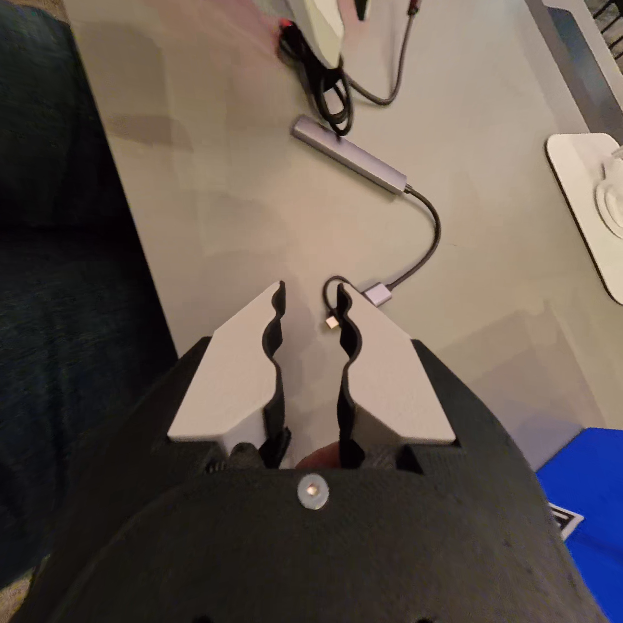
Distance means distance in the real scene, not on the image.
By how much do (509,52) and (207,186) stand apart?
448mm

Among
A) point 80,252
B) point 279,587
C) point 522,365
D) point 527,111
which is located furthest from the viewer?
point 527,111

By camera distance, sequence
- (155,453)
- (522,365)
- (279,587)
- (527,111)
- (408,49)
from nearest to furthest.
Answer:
(279,587)
(155,453)
(522,365)
(408,49)
(527,111)

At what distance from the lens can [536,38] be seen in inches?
14.72

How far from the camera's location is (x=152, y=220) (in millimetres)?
170

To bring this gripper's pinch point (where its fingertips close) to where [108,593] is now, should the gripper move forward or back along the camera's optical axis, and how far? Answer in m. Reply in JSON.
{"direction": "back", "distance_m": 0.114}

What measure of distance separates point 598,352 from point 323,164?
34.3 centimetres

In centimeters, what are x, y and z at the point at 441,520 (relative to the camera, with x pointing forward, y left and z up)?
(4.6, -2.3, -3.7)

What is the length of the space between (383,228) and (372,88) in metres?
0.149

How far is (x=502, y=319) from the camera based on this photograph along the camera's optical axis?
0.245 m

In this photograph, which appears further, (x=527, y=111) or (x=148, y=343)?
(x=527, y=111)

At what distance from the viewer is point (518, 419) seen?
22.7 centimetres

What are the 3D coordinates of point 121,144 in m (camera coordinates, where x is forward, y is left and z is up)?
(0.173, 0.126, 0.110)

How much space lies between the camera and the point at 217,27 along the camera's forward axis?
0.214 meters

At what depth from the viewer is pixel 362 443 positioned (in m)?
0.073

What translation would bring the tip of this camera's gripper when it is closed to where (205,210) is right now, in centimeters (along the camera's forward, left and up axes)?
(3.0, 7.4, 5.5)

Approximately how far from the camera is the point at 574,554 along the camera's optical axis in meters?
0.147

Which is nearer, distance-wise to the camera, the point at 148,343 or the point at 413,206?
the point at 148,343

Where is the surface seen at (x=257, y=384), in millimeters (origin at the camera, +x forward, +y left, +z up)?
(75, 16, -21)

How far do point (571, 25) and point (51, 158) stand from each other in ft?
2.410

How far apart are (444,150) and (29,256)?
0.373 m

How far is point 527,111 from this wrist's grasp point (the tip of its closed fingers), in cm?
40.0

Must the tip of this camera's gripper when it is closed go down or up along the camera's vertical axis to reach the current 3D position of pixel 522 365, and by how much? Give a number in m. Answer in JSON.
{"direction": "down", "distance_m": 0.065}

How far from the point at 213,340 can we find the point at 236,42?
267 millimetres

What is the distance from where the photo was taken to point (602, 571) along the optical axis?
0.134 m

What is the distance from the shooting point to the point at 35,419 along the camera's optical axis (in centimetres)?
16.5

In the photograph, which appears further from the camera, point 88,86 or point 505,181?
point 505,181
